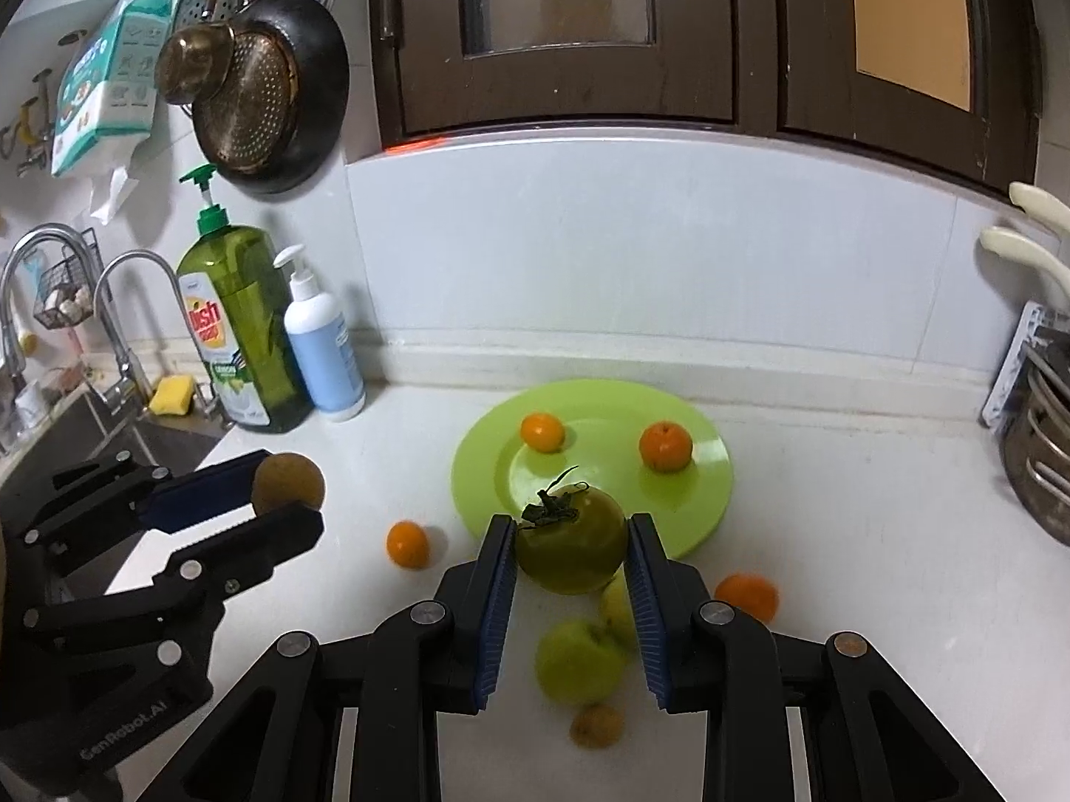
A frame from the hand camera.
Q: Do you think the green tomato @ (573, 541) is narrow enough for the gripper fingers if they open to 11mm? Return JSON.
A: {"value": false}
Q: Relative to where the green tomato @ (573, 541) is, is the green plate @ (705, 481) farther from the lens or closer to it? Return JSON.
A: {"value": "farther"}
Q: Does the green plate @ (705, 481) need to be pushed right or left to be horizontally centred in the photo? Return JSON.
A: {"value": "left"}
